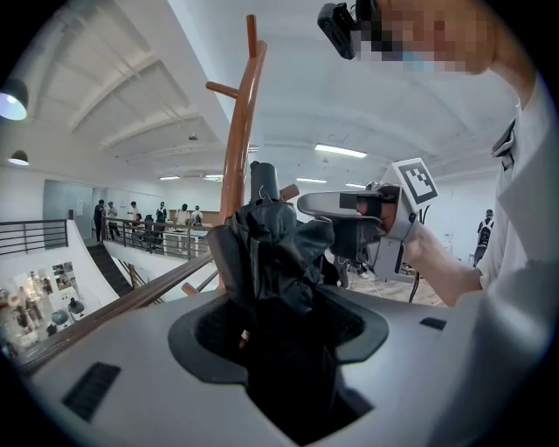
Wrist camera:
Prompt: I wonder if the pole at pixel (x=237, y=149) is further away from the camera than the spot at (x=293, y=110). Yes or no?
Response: No

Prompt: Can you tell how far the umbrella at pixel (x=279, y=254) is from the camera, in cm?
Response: Approx. 9.5 cm

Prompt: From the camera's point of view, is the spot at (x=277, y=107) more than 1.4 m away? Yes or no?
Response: Yes

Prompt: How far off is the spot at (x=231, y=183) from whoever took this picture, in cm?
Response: Approx. 17.2 cm

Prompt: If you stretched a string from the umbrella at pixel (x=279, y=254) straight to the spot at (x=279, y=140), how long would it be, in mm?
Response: Approx. 4351 mm

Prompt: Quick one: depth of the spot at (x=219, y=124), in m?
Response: Approx. 1.052 m

